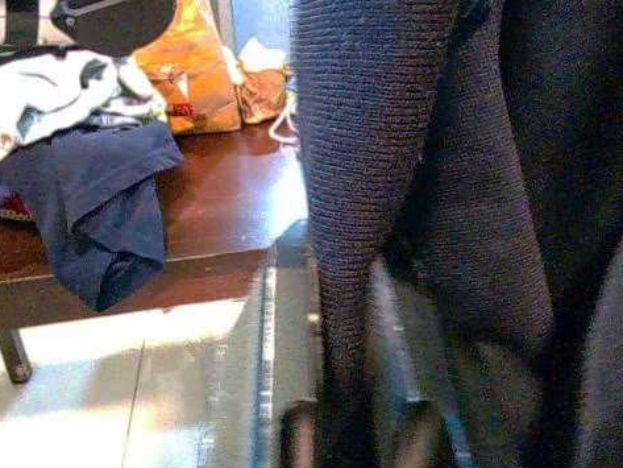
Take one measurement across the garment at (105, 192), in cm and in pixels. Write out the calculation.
Physical size ≈ 19.3 cm
Endpoints: (71, 131), (152, 276)
Apparent size = √((152 − 71)² + (276 − 131)²) = 166 px
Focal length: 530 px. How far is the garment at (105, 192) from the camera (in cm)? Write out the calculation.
Distance = focal length × physical size ÷ apparent size = 530 × 19.3 ÷ 166 = 61.6 cm
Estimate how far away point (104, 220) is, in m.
0.572
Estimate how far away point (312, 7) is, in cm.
7.6
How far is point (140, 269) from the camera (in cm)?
56.4
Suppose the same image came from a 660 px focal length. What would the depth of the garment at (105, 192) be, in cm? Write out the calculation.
Distance = focal length × physical size ÷ apparent size = 660 × 19.3 ÷ 166 = 76.7 cm
